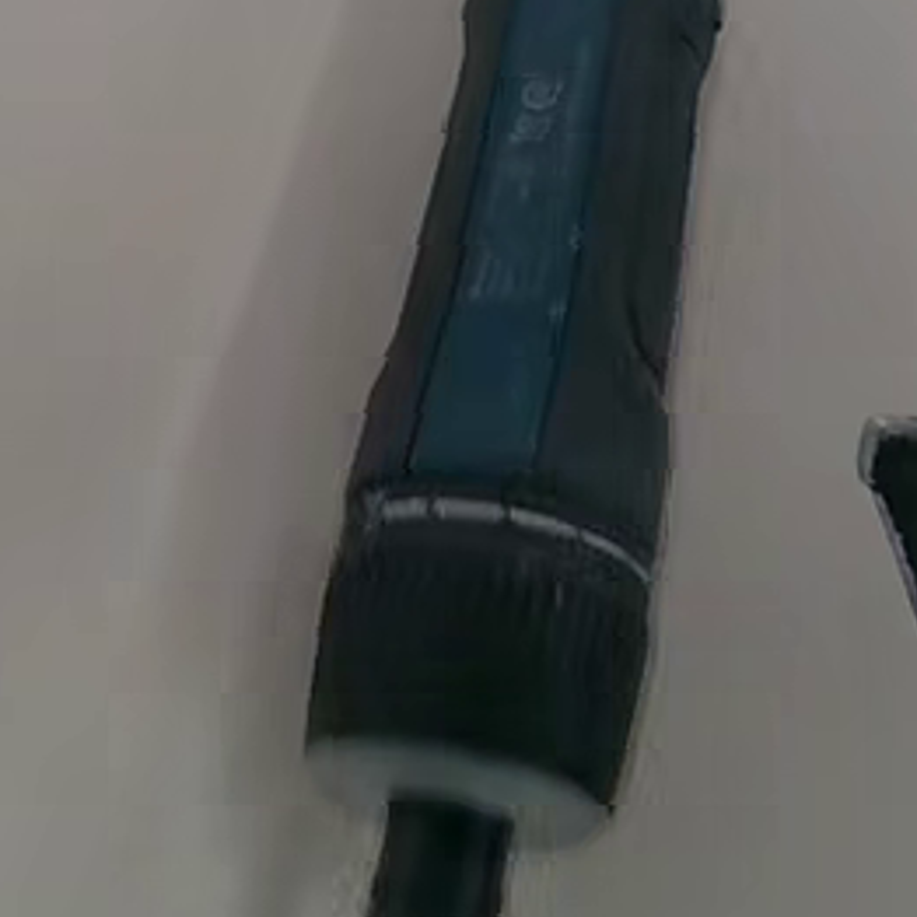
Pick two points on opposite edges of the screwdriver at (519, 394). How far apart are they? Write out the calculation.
Actual size ≈ 3.5 cm
Endpoints: (382, 369), (668, 421)
Size in the image = √((668 − 382)² + (421 − 369)²) = 291 px
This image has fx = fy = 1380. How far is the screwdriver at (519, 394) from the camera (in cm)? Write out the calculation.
Depth = focal length × actual size ÷ size in the image = 1380 × 3.5 ÷ 291 = 16.6 cm
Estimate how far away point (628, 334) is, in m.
0.170
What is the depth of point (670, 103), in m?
0.194
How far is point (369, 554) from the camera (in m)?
0.154
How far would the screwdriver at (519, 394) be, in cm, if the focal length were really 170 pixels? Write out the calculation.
Depth = focal length × actual size ÷ size in the image = 170 × 3.5 ÷ 291 = 2.0 cm
